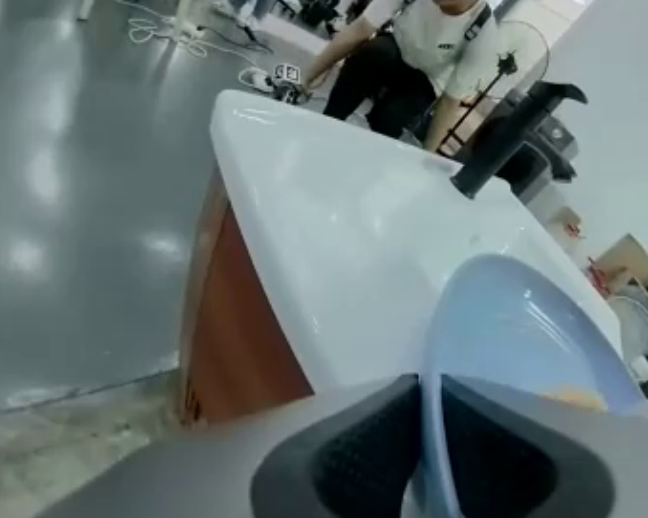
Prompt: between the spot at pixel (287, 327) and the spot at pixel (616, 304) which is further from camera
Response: The spot at pixel (616, 304)

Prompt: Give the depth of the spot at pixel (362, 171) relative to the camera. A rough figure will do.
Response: About 0.2 metres

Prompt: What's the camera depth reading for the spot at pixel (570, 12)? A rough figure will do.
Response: About 1.5 metres

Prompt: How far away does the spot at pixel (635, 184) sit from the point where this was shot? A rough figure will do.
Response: About 1.3 metres

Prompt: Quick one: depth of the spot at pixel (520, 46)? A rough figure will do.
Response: About 1.8 metres

